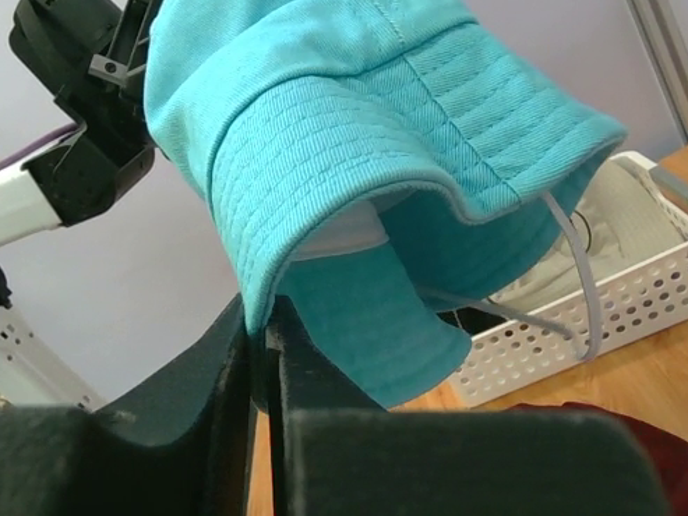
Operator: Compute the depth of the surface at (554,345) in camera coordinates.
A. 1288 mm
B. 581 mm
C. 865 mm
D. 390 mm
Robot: B
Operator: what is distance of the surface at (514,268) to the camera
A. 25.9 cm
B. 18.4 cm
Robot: B
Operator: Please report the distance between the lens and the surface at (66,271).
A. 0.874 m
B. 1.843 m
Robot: A
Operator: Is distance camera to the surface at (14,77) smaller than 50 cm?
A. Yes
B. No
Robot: B
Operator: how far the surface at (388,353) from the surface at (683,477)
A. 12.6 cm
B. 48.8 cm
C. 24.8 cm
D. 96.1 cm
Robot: A
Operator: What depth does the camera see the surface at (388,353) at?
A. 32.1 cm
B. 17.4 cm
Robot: B
